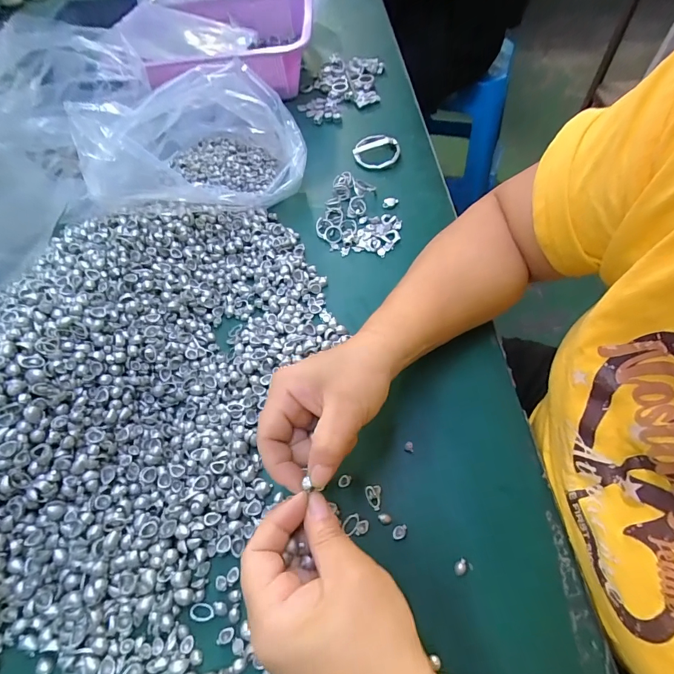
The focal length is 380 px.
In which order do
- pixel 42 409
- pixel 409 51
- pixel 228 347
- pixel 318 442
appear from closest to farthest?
pixel 318 442
pixel 42 409
pixel 228 347
pixel 409 51

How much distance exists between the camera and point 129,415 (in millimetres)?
326

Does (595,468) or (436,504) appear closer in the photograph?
(595,468)

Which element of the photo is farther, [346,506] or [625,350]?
[346,506]

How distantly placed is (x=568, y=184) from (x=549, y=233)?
34 millimetres

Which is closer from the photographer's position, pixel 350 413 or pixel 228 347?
pixel 350 413

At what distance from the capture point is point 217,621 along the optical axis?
25.5 centimetres

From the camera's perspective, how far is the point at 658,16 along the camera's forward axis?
122.3 cm

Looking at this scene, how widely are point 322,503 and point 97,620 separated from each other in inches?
6.95

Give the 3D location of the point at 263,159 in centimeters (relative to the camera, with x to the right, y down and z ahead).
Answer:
(-9.3, -22.4, 48.6)

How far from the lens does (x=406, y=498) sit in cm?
28.4

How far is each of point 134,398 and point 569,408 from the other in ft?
1.113

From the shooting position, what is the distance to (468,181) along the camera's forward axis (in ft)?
3.886

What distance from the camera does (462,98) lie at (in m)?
0.949

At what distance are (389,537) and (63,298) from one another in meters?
0.335

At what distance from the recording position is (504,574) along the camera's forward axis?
256 mm

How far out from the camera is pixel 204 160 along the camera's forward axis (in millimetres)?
464

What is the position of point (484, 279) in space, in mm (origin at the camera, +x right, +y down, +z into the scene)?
(114, -44, 295)

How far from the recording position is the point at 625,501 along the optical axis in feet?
0.704

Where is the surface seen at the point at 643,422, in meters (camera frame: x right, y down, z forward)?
(0.168, 0.047, 0.208)

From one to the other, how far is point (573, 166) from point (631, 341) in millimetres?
118

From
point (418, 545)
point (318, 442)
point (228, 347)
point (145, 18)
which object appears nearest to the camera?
point (318, 442)

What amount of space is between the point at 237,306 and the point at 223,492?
181 millimetres
